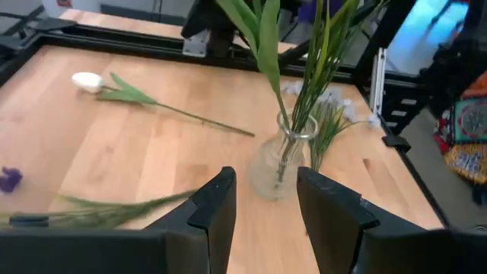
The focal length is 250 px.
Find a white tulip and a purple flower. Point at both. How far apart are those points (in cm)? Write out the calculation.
White tulip: pixel (88, 81), depth ≈ 41.6 cm
Purple flower: pixel (11, 178), depth ≈ 29.0 cm
Gap in the image plane ≈ 14.7 cm
Depth gap = 41.6 − 29.0 = 12.6 cm
Distance = √(gap in the image plane² + depth gap²) = √(14.7² + 12.6²) = 19.4 cm
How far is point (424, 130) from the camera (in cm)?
211.3
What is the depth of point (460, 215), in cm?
152.6
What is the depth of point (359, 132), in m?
0.511
